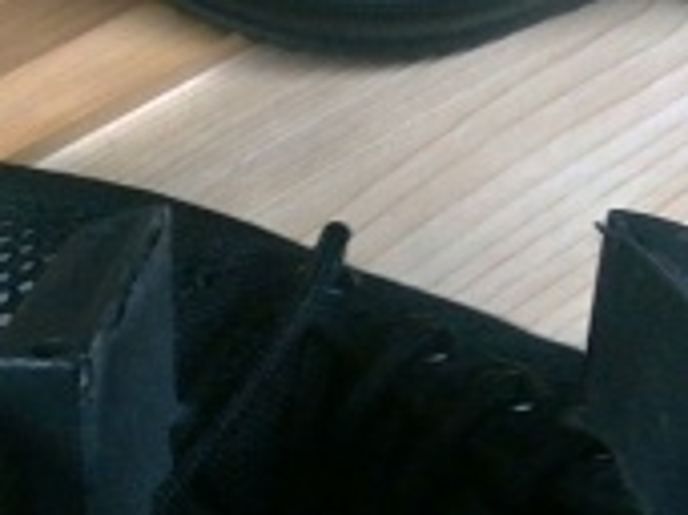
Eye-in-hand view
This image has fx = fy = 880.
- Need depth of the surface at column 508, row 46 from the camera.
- roughly 241 millimetres
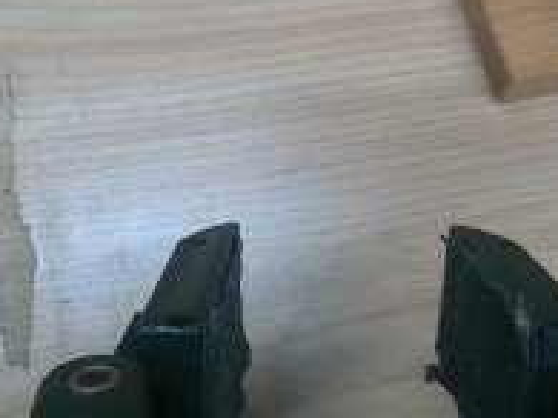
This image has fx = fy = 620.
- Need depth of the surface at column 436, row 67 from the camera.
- roughly 152 millimetres
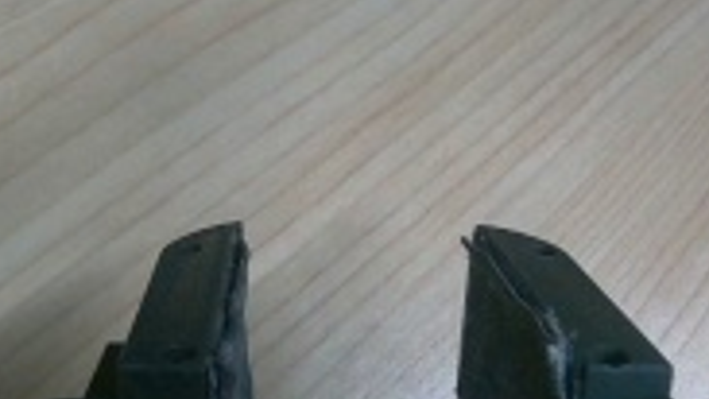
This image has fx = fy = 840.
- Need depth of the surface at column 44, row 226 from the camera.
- roughly 138 millimetres
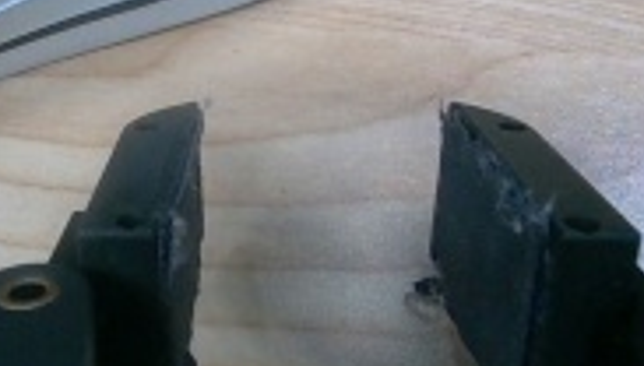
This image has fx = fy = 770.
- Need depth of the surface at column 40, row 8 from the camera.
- roughly 122 millimetres
